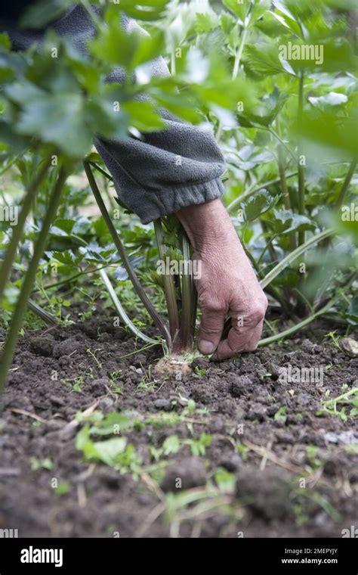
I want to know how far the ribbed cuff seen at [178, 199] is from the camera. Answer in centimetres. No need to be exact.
86 centimetres or so.
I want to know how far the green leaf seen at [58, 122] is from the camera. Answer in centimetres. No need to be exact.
60 centimetres or so.
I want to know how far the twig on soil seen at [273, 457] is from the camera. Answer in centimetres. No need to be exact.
72 centimetres or so.
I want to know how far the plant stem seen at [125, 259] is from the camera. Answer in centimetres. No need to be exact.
92 centimetres or so.
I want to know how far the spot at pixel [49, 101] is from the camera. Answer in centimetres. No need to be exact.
61 centimetres or so.
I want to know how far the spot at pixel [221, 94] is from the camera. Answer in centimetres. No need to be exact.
61 centimetres or so.
